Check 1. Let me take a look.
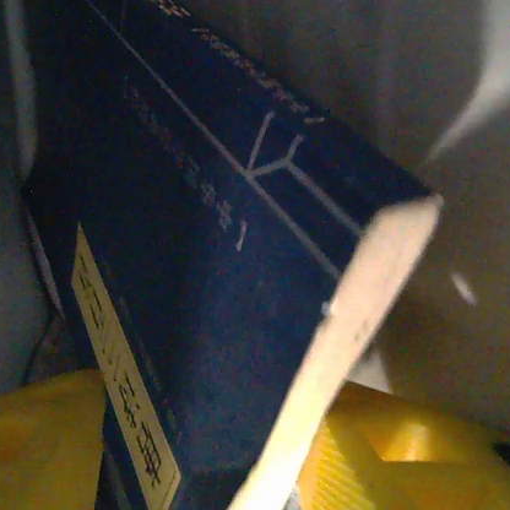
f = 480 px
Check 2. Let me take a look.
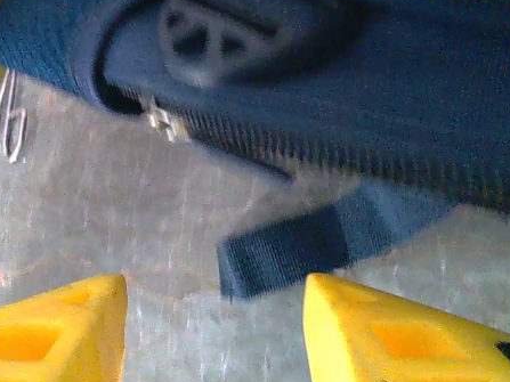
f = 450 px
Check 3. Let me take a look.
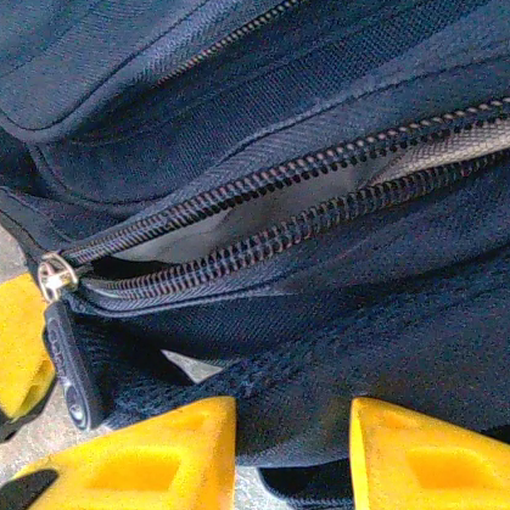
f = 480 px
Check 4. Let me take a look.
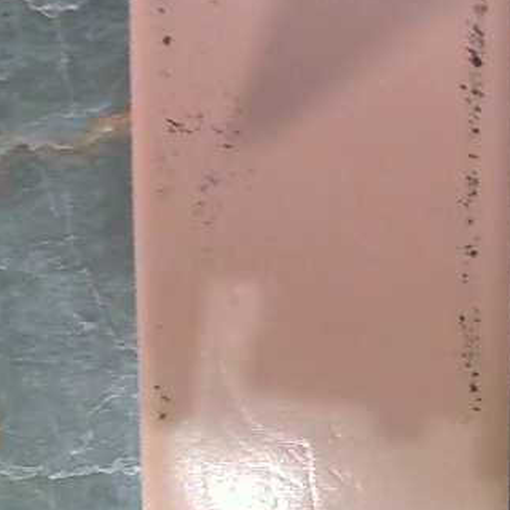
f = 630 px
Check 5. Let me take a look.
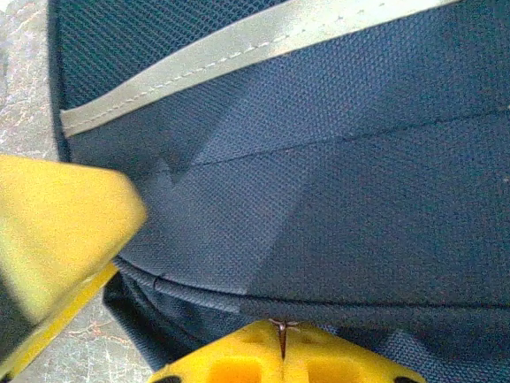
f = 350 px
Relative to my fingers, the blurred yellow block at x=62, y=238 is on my left.
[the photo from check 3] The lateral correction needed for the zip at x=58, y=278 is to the left.
